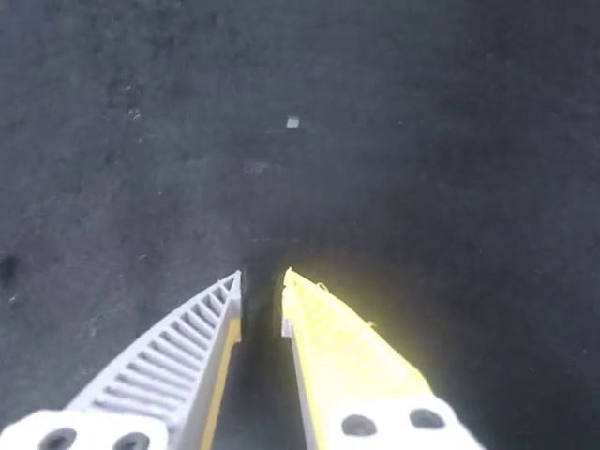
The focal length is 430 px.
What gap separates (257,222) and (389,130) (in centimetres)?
5.2

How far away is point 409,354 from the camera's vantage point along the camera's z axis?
13.3 cm

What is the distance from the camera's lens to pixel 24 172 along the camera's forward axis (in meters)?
0.135

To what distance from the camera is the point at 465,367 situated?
5.22 inches

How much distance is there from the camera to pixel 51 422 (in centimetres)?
6.9

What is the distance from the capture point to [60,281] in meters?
0.133

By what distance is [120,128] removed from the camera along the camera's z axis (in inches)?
5.39

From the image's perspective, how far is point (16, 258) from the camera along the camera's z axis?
133 millimetres

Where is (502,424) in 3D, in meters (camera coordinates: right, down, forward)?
(0.066, 0.063, 0.131)

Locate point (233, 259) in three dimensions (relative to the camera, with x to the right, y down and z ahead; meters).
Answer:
(-0.017, 0.013, 0.134)

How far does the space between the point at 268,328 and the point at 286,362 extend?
0.012 metres

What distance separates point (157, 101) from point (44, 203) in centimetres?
4.8

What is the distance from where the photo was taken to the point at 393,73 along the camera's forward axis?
140 millimetres

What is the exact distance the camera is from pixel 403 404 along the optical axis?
76 millimetres

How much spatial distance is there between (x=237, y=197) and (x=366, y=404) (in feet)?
0.255

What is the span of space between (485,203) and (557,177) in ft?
0.081

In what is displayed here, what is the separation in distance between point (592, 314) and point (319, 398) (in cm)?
10.4

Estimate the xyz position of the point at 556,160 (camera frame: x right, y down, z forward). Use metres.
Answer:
(0.086, -0.019, 0.137)
